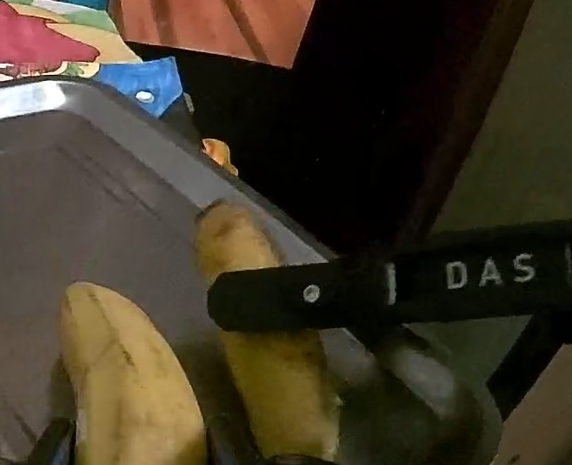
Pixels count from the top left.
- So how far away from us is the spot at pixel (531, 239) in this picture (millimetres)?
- I'd estimate 130 millimetres.
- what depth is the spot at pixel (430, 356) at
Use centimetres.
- I'd estimate 24.8 centimetres.
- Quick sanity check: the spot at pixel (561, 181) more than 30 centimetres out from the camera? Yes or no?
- yes
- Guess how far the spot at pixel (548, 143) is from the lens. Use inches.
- Around 28.5 inches.
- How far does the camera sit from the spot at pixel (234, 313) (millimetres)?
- Somewhere near 185 millimetres.
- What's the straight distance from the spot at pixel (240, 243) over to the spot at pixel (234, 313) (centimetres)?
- approx 2.9 centimetres
